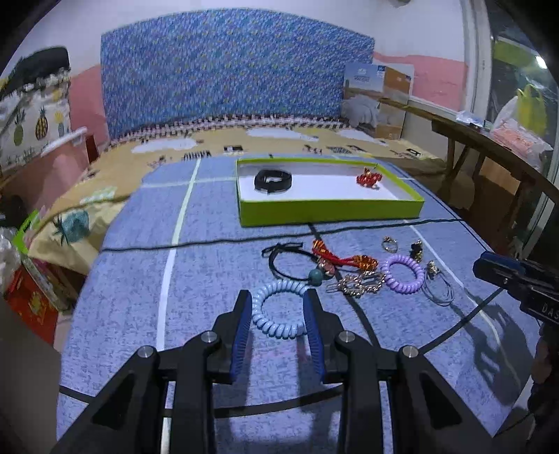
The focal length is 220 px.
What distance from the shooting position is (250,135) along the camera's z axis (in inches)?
35.67

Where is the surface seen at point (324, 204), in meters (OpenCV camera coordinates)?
(0.055, -0.042, 0.242)

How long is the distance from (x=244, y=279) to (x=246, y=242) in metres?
0.051

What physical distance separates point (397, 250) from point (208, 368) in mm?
237

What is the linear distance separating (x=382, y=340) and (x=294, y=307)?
76 millimetres

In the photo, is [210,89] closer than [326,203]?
No

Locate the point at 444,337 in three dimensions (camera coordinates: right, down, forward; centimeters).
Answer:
(15.2, 8.8, 13.5)

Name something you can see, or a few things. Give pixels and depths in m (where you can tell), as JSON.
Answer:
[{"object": "black band", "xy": [273, 180]}, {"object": "red knotted cord", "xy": [338, 261]}, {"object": "gold clip", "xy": [356, 285], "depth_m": 0.183}]

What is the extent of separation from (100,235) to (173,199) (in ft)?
1.100

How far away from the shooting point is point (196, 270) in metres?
0.187

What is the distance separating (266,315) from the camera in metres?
0.158

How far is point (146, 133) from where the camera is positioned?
3.159 ft

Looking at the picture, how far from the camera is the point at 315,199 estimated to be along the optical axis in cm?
23.7

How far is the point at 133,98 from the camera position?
35.58 inches

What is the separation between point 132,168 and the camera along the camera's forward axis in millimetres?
562

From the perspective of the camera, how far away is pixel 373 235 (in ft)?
0.805

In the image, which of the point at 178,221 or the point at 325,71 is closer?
the point at 178,221

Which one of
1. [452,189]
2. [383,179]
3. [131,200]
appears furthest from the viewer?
[452,189]
